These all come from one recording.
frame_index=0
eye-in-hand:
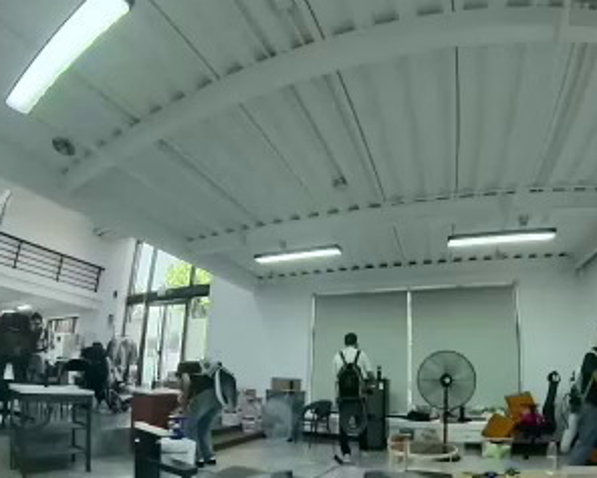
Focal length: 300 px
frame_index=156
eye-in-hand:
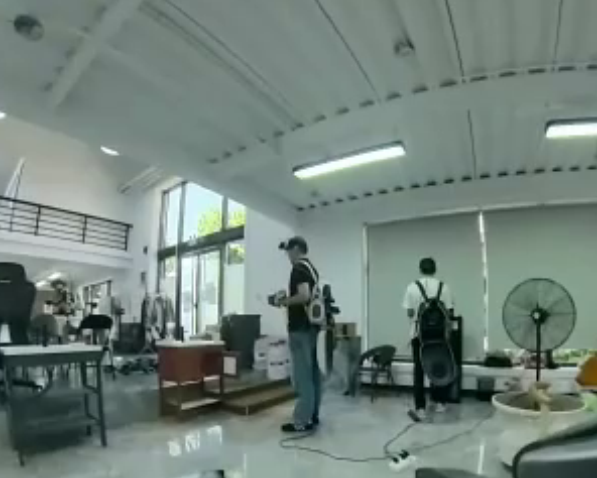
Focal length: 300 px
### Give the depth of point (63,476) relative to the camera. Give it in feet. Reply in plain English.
In this image, the depth of point (63,476) is roughly 5 feet.

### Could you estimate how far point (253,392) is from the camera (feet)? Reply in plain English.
The estimated depth of point (253,392) from the camera is 12 feet.

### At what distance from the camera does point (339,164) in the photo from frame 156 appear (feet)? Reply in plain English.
Measured from the camera, point (339,164) in the photo from frame 156 is 11 feet away.

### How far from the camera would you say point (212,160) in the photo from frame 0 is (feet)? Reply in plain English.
The estimated depth of point (212,160) in the photo from frame 0 from the camera is 10 feet.

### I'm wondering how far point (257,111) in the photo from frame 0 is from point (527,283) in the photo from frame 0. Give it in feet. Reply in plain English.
Point (527,283) in the photo from frame 0 and point (257,111) in the photo from frame 0 are 16 feet apart.

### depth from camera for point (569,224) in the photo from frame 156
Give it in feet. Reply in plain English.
Looking through the camera, point (569,224) in the photo from frame 156 is about 11 feet away.

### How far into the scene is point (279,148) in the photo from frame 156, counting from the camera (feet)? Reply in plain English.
In camera coordinates, point (279,148) in the photo from frame 156 has a depth of 12 feet.

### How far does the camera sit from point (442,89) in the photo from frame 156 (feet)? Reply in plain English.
The camera sees point (442,89) in the photo from frame 156 at a depth of 8 feet.

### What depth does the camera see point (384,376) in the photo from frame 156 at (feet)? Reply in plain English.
Point (384,376) in the photo from frame 156 has a depth from the camera of 14 feet.

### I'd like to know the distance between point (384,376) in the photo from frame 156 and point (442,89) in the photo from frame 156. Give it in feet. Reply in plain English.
As the crow flies, point (384,376) in the photo from frame 156 to point (442,89) in the photo from frame 156 is 13 feet.

